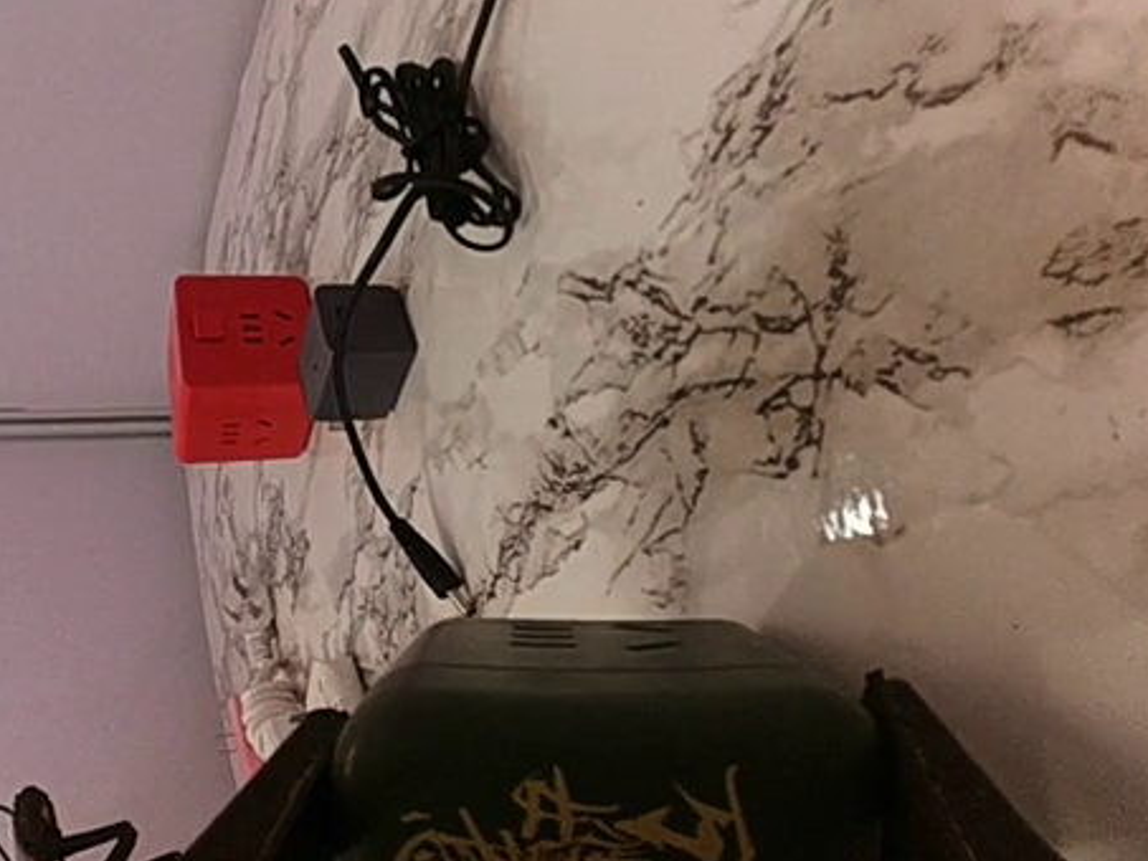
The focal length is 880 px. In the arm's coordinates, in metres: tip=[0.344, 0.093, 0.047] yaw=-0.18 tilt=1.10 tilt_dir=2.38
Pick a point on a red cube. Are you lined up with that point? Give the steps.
Red cube: at (239, 370)
Spot straight below the gripper: (838, 670)
Error right in the image ≈ -0.268 m
Error up in the image ≈ 0.043 m
Image right, in the arm's axes = (cos(yaw), sin(yaw)) = (cos(-0.18), sin(-0.18)) = (0.984, -0.179)
Image up, in the arm's axes = (-sin(yaw), cos(yaw)) = (0.179, 0.984)
Move = error right · image right + error up · image up = -0.268 · (0.984, -0.179) + 0.043 · (0.179, 0.984) = (-0.256, 0.090) m
Goal = tip + move = (0.344, 0.093) + (-0.256, 0.090) = (0.088, 0.183) m
Distance to move = √((-0.256)² + 0.090²) = 0.271 m
Lined up (within 0.02 m)? 0.271 ≥ 0.02, so no
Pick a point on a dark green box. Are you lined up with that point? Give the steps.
Dark green box: at (601, 773)
Spot straight below the gripper: (838, 670)
Error right in the image ≈ 0.019 m (measured parallel to the ground, though from here the point appears left of the landing spot)
Error up in the image ≈ 0.008 m (measured parallel to the ground, though from here the point appears below the landing spot)
Image right, in the arm's axes = (cos(yaw), sin(yaw)) = (cos(-0.18), sin(-0.18)) = (0.984, -0.179)
Image up, in the arm's axes = (-sin(yaw), cos(yaw)) = (0.179, 0.984)
Move = error right · image right + error up · image up = 0.019 · (0.984, -0.179) + 0.008 · (0.179, 0.984) = (0.020, 0.004) m
Goal = tip + move = (0.344, 0.093) + (0.020, 0.004) = (0.364, 0.097) m
Distance to move = √(0.020² + 0.004²) = 0.02040 m
Lined up (within 0.02 m)? 0.02040 ≥ 0.02, so no
